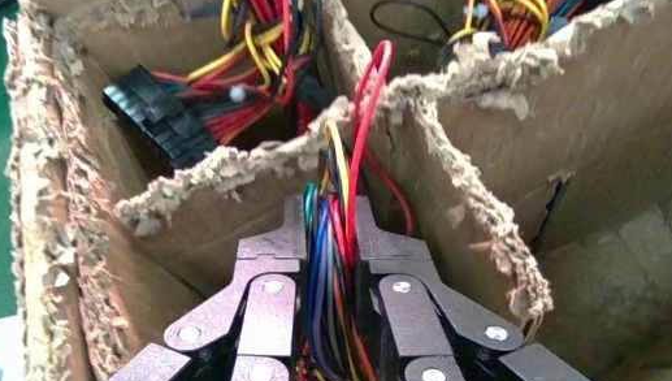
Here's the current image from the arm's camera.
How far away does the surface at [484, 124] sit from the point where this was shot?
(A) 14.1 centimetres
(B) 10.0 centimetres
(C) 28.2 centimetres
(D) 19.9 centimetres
(D)
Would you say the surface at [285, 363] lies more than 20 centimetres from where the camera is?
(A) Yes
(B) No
(B)
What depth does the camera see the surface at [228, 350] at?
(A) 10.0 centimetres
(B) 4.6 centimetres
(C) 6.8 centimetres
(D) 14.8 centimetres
(A)
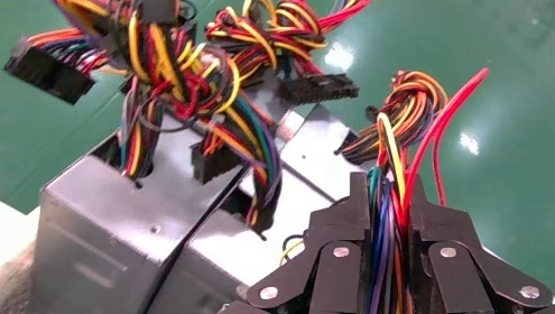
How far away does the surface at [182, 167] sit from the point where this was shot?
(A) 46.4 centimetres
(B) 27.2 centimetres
(B)
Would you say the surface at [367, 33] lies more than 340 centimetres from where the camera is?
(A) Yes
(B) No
(B)
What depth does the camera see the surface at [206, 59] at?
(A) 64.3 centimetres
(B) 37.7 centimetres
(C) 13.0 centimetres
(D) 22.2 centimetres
(D)
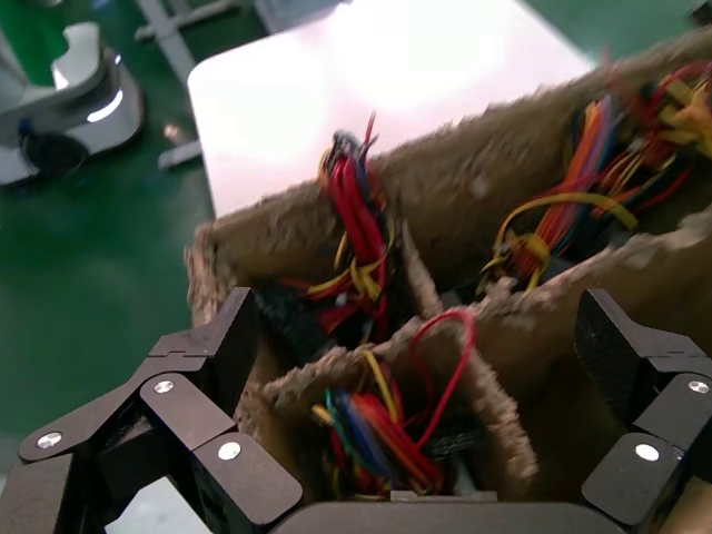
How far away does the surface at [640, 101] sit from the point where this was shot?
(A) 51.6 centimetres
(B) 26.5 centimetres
(B)
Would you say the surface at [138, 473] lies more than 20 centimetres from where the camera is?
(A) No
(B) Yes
(A)
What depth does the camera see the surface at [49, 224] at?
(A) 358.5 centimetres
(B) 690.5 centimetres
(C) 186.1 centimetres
(C)
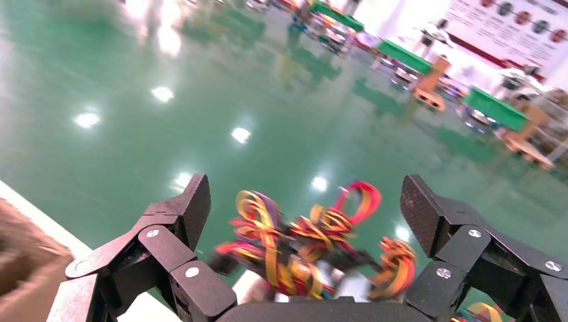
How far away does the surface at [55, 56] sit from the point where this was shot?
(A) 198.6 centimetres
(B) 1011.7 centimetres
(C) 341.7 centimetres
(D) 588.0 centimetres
(A)
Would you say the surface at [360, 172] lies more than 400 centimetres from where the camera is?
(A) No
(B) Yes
(A)
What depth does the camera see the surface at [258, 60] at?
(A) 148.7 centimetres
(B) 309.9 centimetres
(B)
